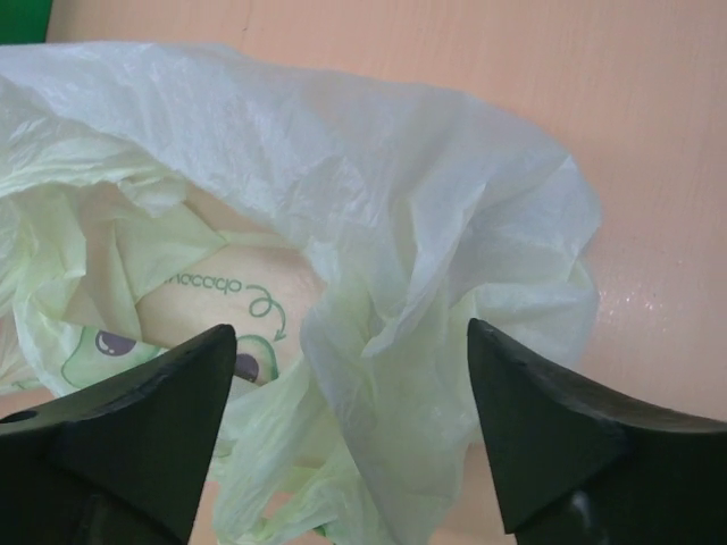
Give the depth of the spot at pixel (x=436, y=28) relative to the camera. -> roughly 29.9 cm
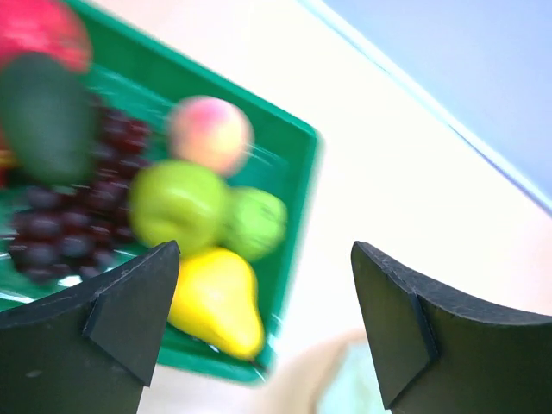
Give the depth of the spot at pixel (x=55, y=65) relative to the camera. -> roughly 21.5 cm
